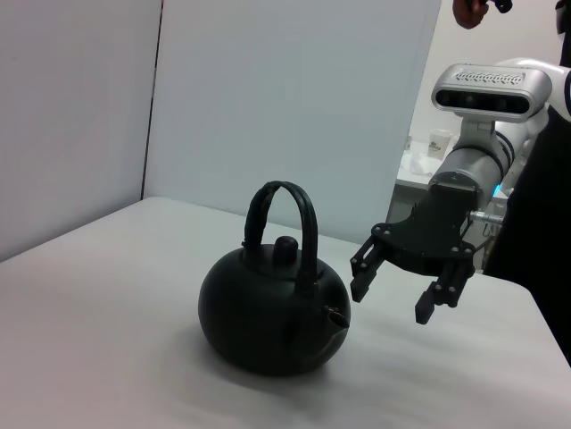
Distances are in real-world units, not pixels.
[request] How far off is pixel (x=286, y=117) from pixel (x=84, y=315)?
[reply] 453 millimetres
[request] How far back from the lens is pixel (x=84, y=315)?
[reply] 504 millimetres
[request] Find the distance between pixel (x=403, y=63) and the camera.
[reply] 786 millimetres
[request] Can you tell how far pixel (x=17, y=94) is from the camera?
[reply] 552 millimetres
